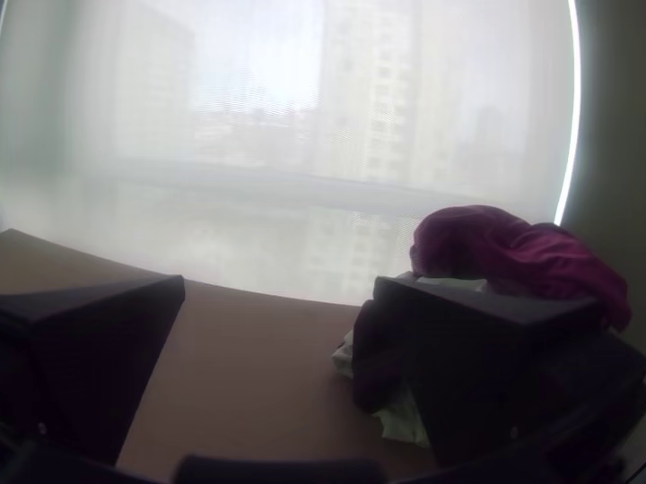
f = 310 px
1. Estimate the distance that separates point 318,195 and point 460,172.
(A) 8 inches
(B) 13 inches
B
2. For this image, is the camera closer to point 189,118 or not, when compared with point 181,351?
(A) No
(B) Yes
A
3. Estimate the true distance between point 181,351 and point 239,148.
(A) 79 inches
(B) 47 inches
(C) 28 inches
(D) 16 inches
D
4. what's the real distance point 372,200 to point 371,92
(A) 17 inches
(B) 9 inches
(C) 2 inches
(D) 4 inches
B
5. Give the depth of point 372,200 relative to the camera.
(A) 25 inches
(B) 45 inches
A
